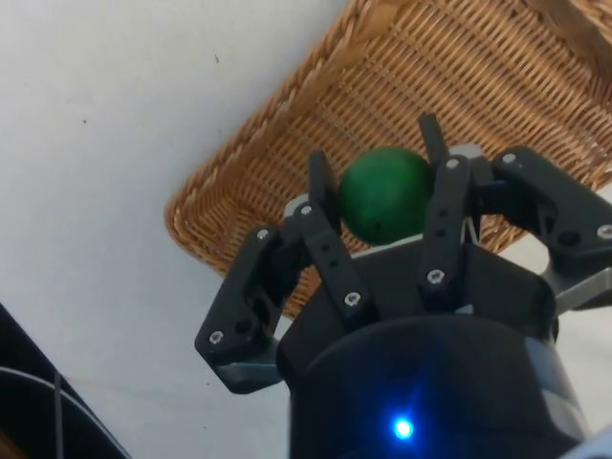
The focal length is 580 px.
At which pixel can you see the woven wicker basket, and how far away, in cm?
(450, 105), 38.7 cm

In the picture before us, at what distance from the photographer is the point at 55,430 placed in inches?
28.94

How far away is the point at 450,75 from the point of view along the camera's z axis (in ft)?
1.232

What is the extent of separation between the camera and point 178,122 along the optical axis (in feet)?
1.397

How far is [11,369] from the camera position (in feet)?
2.221

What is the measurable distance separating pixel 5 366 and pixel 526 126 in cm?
61.0

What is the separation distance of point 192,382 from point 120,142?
0.300 m

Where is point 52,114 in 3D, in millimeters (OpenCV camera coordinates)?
(-188, -92, 431)

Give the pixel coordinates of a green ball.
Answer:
[383,195]

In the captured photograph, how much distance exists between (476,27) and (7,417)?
71.7 cm

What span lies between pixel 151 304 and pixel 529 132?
0.365m

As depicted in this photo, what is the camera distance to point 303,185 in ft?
1.435

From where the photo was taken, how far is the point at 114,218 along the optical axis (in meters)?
0.491

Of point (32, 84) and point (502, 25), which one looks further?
point (32, 84)

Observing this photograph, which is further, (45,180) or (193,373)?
(193,373)

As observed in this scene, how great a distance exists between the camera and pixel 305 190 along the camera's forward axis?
0.439 m

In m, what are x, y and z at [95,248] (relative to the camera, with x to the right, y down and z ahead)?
(-0.187, 0.007, 0.515)

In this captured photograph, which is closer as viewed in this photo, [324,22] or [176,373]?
[324,22]

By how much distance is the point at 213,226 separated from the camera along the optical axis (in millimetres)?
433
